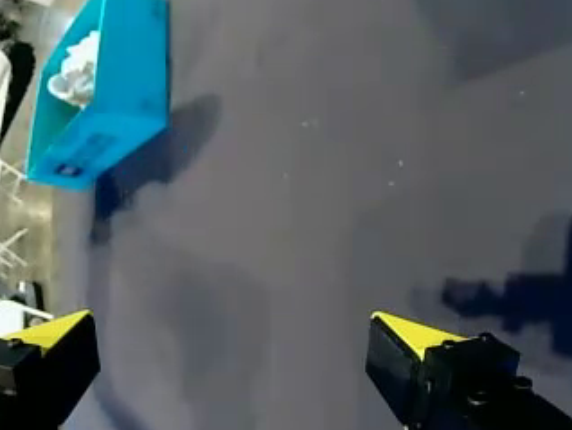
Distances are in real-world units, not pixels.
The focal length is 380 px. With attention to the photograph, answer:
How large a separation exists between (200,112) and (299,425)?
43.7 centimetres

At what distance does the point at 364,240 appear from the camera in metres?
0.35

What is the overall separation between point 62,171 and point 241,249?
469mm

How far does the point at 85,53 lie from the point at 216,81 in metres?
0.34

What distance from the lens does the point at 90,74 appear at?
0.64m

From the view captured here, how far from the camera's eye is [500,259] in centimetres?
27.3

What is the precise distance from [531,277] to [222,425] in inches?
15.54

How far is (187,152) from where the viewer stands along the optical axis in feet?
1.75

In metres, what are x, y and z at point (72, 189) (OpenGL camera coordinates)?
(-0.519, 0.055, -0.820)

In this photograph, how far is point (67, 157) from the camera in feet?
2.02

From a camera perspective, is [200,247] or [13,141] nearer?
[200,247]

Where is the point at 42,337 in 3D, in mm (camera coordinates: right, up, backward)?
(-61, -33, -79)

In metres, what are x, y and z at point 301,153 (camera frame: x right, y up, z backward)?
(0.017, 0.066, -0.409)

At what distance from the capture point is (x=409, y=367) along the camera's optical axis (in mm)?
94

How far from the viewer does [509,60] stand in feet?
0.90

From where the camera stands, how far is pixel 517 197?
26.9 cm

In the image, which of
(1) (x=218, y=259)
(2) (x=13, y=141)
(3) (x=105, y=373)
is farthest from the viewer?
(2) (x=13, y=141)

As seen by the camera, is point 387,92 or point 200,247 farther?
point 200,247

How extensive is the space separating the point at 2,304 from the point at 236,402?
1.56 m

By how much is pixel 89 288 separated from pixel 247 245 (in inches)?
18.22

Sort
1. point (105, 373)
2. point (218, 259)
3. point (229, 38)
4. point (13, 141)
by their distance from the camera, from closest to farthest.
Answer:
point (218, 259) < point (229, 38) < point (105, 373) < point (13, 141)

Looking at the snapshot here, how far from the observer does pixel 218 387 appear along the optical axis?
44.6 centimetres

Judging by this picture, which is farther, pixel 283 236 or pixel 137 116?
pixel 137 116
